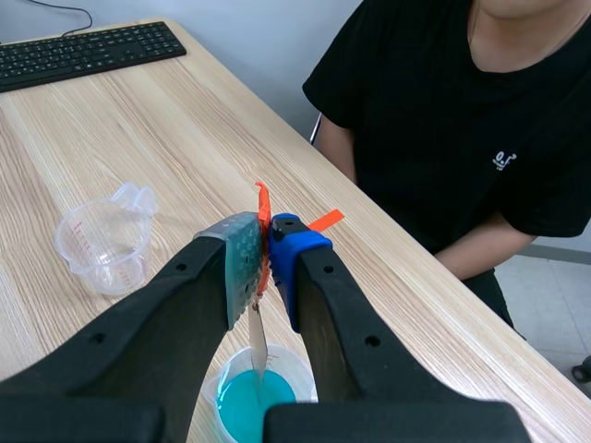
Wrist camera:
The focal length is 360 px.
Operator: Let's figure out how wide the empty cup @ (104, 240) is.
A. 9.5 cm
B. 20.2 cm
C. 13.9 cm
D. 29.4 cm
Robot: A
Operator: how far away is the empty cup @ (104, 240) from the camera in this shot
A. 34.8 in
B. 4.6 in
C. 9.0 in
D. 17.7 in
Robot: D
